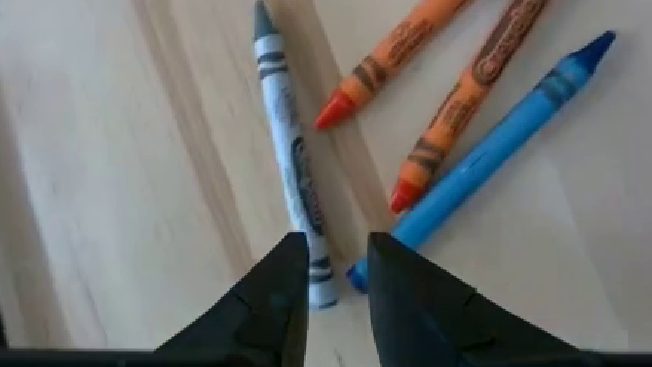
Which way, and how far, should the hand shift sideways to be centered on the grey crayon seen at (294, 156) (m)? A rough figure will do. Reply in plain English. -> The arm's lateral step to align the jaws with the grey crayon seen at (294, 156) is 0.01 metres to the left.
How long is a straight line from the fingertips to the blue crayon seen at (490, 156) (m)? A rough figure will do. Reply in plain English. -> From the end effector fingertips to the blue crayon seen at (490, 156) it is 0.05 metres.
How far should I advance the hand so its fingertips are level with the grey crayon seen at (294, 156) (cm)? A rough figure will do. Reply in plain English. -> Along where the gripper points, the separation between its tips and the grey crayon seen at (294, 156) is 3 centimetres.
